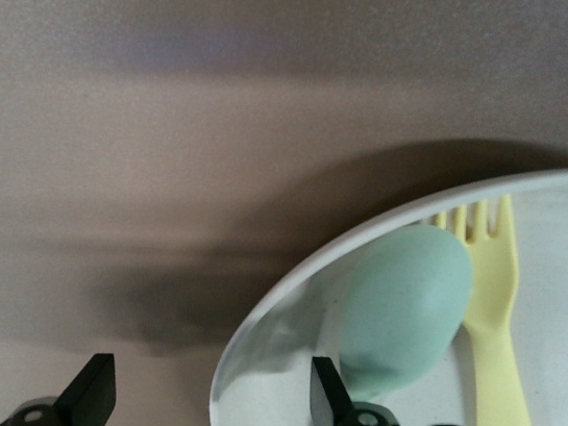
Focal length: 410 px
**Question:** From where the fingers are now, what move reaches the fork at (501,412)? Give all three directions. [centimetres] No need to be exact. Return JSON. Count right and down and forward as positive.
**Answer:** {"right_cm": 12, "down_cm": 1, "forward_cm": 0}

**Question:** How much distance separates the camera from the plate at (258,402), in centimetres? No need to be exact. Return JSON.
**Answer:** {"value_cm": 17}

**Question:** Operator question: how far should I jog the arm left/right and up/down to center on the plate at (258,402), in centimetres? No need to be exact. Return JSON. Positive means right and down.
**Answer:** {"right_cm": 2, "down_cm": 1}

